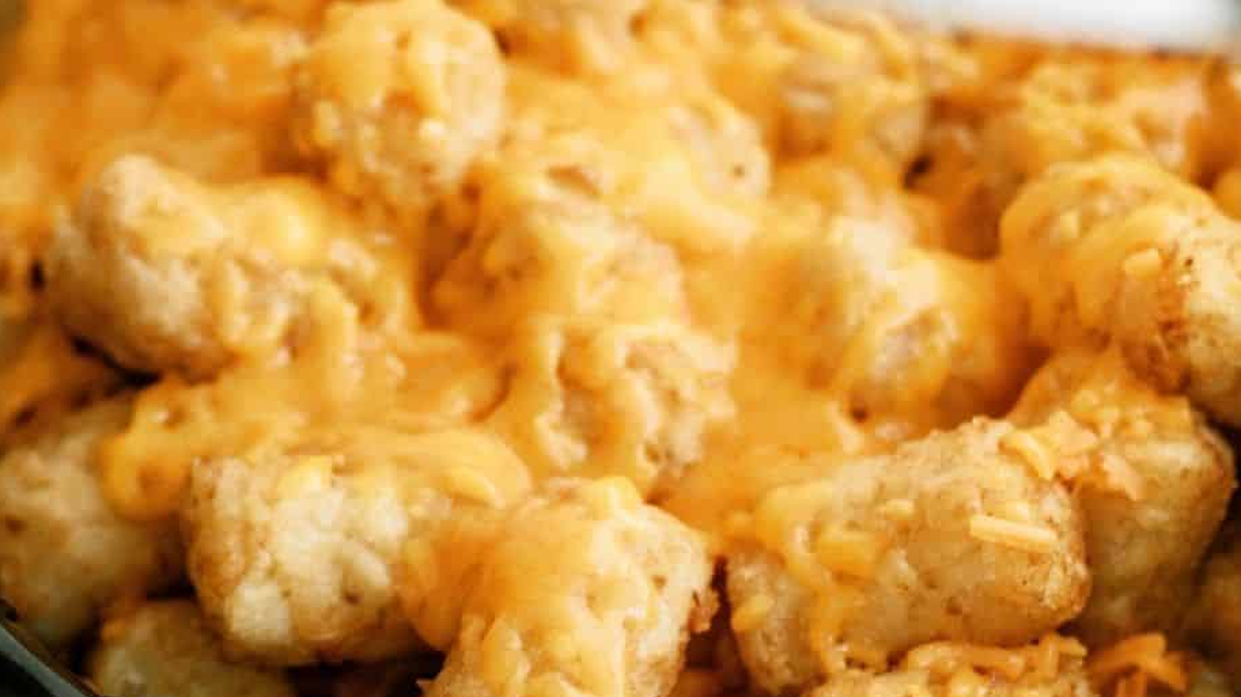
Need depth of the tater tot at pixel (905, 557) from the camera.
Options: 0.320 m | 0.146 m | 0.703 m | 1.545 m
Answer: 0.320 m
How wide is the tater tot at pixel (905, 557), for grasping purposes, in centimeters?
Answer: 1.6 cm
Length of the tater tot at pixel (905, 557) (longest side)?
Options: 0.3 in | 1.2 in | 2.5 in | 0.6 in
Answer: 1.2 in
